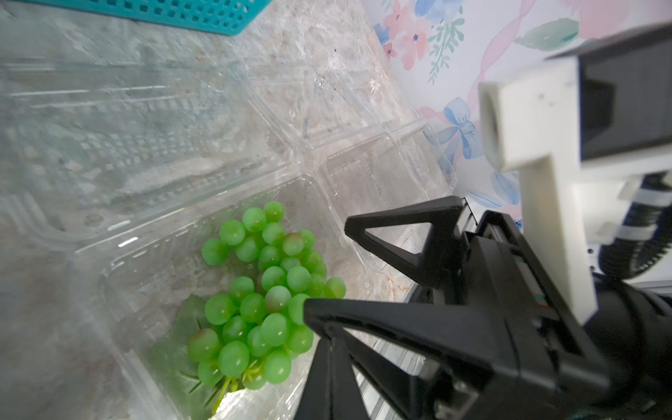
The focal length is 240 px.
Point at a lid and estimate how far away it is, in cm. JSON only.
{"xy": [122, 140], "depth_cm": 17.7}
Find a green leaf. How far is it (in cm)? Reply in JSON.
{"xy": [551, 35], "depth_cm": 43.3}
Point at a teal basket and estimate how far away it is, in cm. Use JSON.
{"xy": [220, 16], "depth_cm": 23.5}
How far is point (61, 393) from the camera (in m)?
0.127
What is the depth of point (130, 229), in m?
0.166
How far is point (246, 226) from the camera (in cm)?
18.0
